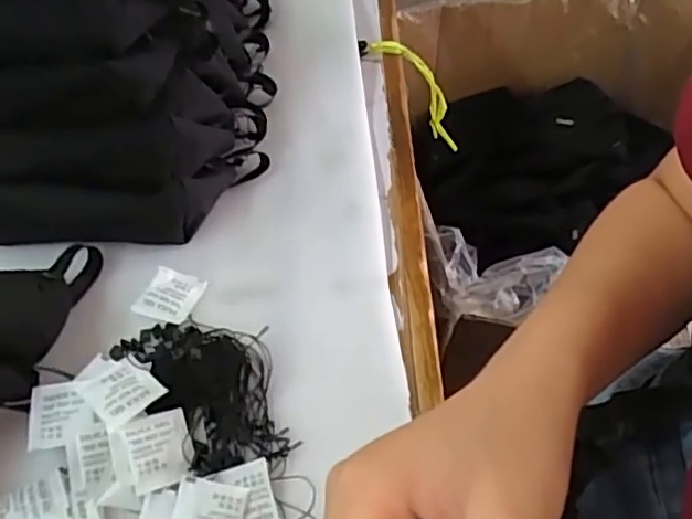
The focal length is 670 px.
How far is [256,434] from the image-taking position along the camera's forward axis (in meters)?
0.417

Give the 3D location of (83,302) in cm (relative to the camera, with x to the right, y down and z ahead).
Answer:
(-18.4, 3.0, 47.8)

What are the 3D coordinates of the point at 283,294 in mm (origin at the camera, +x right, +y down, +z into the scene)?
(-46, 25, 490)

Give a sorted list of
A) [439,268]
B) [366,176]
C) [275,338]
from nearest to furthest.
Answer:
1. [275,338]
2. [366,176]
3. [439,268]

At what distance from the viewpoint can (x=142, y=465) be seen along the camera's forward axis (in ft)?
1.289

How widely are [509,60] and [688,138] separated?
0.800 metres

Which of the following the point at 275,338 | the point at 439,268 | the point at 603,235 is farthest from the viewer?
the point at 439,268

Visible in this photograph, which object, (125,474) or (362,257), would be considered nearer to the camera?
(125,474)

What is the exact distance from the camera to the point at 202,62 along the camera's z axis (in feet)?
1.692

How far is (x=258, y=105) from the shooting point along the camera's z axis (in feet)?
1.915

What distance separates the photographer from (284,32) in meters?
0.626

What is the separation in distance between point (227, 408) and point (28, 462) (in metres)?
0.122

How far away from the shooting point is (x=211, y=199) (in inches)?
20.15

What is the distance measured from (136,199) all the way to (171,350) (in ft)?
0.382

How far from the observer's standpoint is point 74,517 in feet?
1.258

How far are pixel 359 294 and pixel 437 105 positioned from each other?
0.311 meters

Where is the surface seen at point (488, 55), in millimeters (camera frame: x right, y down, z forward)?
(226, -323, 1052)

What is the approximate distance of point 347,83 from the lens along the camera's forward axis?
611 mm

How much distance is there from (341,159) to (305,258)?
109 millimetres

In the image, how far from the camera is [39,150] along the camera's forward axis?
0.486 meters

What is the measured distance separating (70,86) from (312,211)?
190 mm

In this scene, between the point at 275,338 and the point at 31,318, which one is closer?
the point at 31,318
